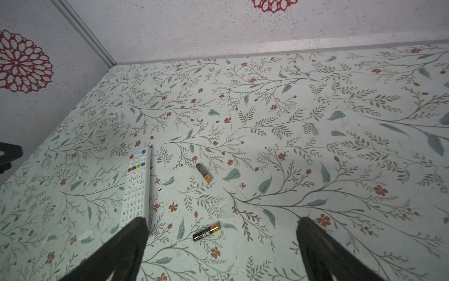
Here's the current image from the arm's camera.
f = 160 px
Q: From the tips of the fingers, how far forward along the approach axis is the remote?
a) 5.2 cm
b) 16.2 cm
c) 2.9 cm
d) 9.1 cm
A: b)
Q: does the gripper need to shift right to line up with the remote
a) No
b) Yes
A: a)
